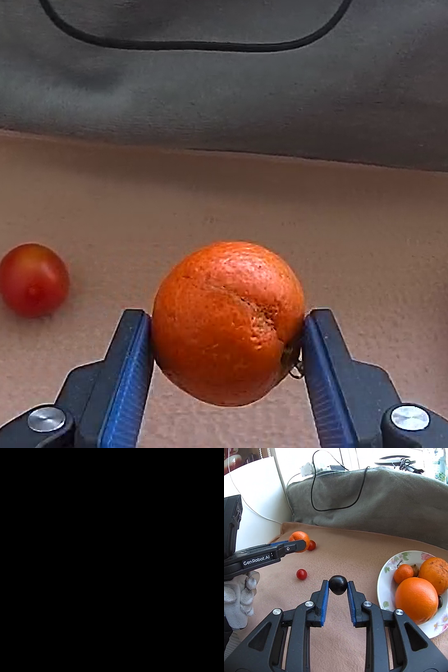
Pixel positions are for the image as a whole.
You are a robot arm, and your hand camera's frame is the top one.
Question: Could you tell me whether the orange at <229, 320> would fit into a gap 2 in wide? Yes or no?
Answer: Yes

